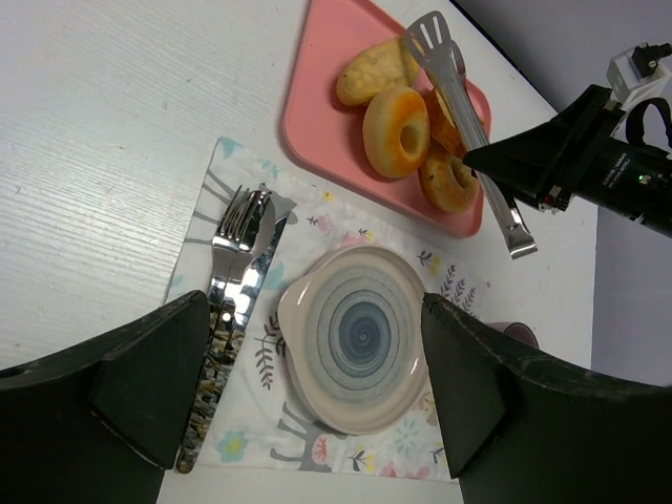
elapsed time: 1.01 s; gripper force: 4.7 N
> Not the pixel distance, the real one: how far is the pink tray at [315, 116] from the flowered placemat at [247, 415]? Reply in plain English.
Looks like 29.2 centimetres.
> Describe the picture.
A robot's wrist camera looks down at a table with a patterned placemat holding a plate and cutlery, while another robot arm holds metal tongs over a pink tray of bread.
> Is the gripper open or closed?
The gripper at the bottom edge is open.
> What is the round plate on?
The patterned placemat.
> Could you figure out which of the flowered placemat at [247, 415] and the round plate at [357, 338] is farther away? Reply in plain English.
The round plate is further.
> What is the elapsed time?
1.01 s
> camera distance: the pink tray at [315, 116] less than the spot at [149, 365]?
No
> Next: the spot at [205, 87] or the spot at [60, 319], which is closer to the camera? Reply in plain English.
Closer: the spot at [60, 319]
